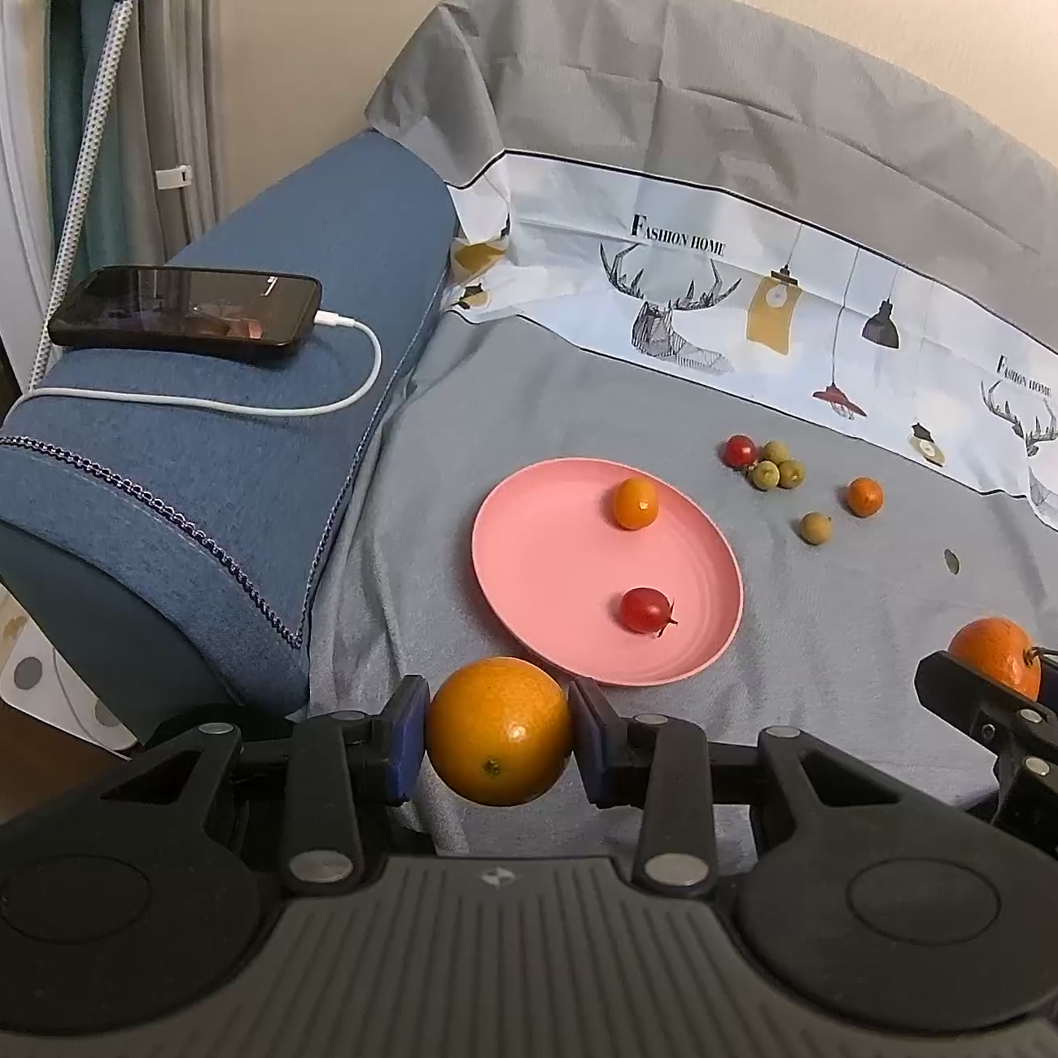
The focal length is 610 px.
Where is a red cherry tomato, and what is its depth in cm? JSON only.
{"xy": [644, 609], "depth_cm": 38.9}
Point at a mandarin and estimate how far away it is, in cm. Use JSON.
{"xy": [994, 654], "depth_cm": 13.6}
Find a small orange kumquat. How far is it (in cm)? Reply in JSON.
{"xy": [636, 504], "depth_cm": 44.6}
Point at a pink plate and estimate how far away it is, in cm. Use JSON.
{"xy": [559, 561], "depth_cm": 42.8}
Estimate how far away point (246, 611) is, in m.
0.26
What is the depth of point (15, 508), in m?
0.20
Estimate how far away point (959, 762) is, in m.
0.36
